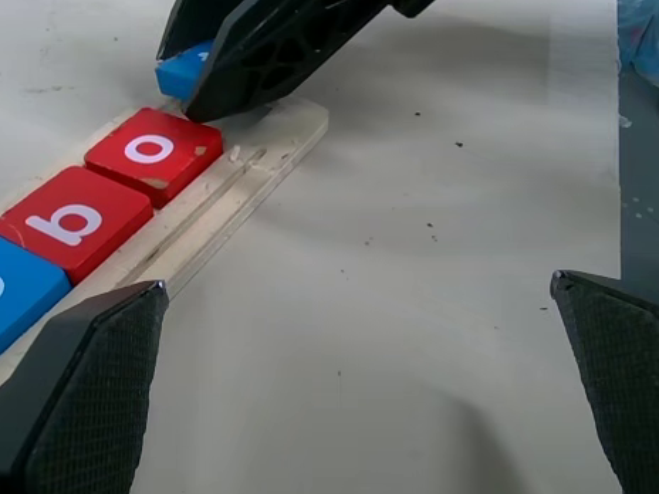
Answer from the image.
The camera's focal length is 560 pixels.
<question>Quick one: depth of the spot at [111, 219] (cm)? Tell me briefly.</question>
<answer>Its depth is about 14.7 centimetres.</answer>
<question>Based on this photo, what's the distance between the spot at [506, 385] and the spot at [507, 462] (cm)? Tell me briefly.</question>
<answer>roughly 1.9 centimetres</answer>
<question>What's the distance from my viewpoint to the spot at [506, 385] (cm)? Tell me briefly.</question>
<answer>13.0 centimetres from the camera.</answer>
